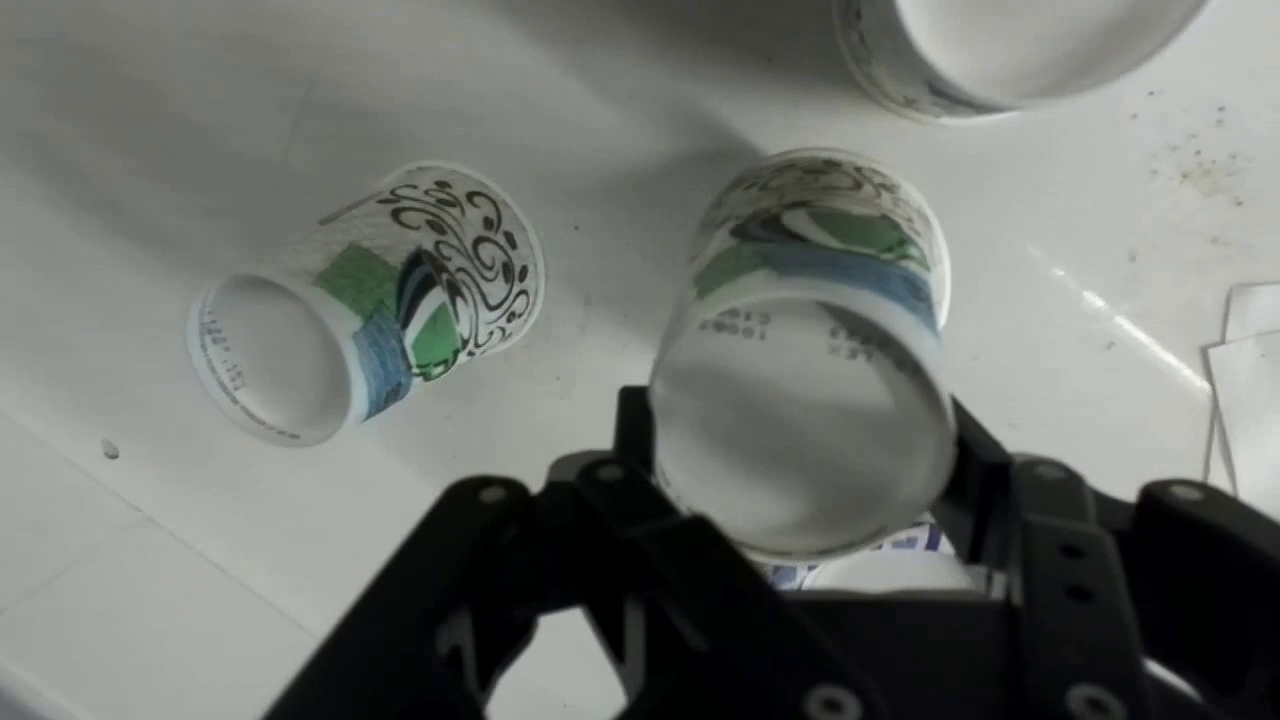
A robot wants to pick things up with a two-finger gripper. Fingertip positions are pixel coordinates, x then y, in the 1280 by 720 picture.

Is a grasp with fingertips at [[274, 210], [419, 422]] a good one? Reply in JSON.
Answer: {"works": true}

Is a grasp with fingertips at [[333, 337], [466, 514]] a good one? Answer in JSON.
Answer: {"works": false, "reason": "finger_hits_object"}

